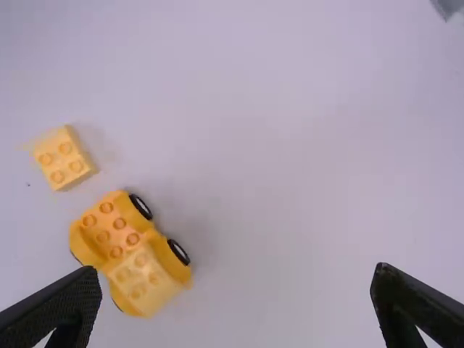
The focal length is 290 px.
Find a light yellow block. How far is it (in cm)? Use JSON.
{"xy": [65, 163], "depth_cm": 21.5}
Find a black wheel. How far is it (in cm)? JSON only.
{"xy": [142, 208], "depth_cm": 22.4}
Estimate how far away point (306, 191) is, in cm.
26.3
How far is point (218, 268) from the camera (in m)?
0.249
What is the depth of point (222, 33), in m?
0.256
